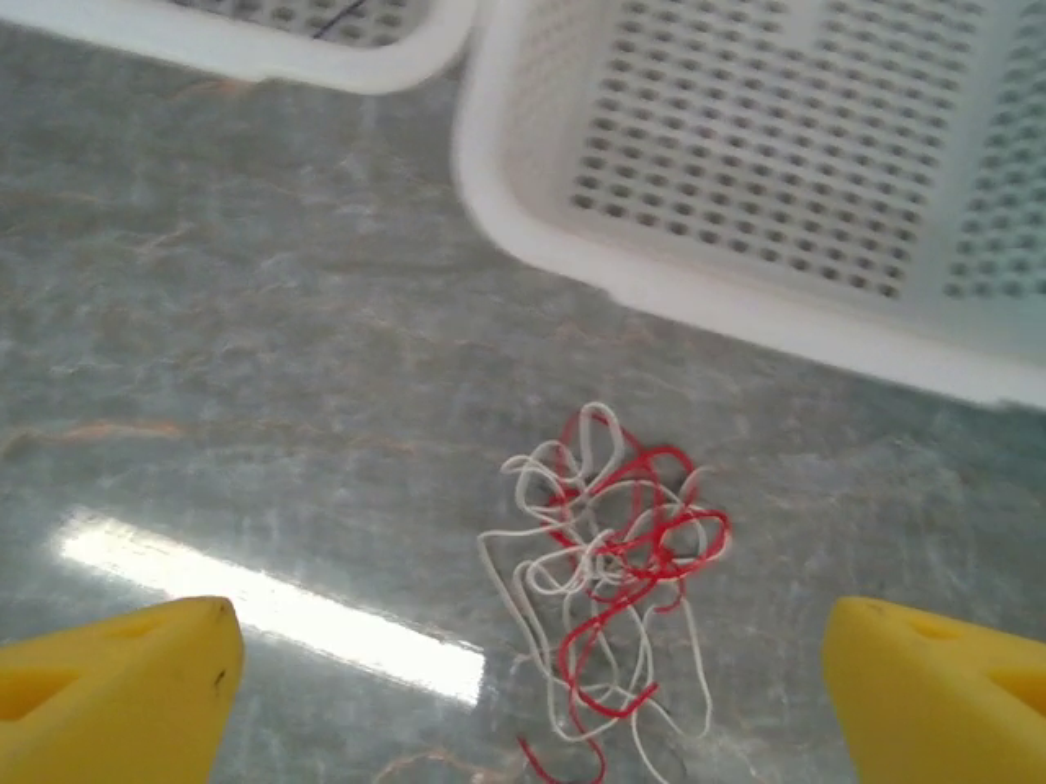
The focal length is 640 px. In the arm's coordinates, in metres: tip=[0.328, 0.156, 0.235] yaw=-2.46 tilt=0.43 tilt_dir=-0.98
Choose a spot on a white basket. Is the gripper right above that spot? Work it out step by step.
White basket: at (808, 178)
Going straight down, the gripper lands at: (512, 447)
Offset right in the image ≈ 0.144 m
Offset up in the image ≈ 0.130 m
Image right, in the arm's axes = (cos(yaw), sin(yaw)) = (cos(-2.46), sin(-2.46)) = (-0.777, -0.630)
Image up, in the arm's axes = (-sin(yaw), cos(yaw)) = (0.630, -0.777)
Move = offset right × image right + offset up × image up = 0.144 × (-0.777, -0.630) + 0.130 × (0.630, -0.777) = (-0.030, -0.192) m
Target = tip + move = (0.328, 0.156) + (-0.030, -0.192) = (0.298, -0.036) m
Distance to move = √((-0.030)² + (-0.192)²) = 0.194 m
Lined up (within 0.02 m)? 0.194 ≥ 0.02, so no
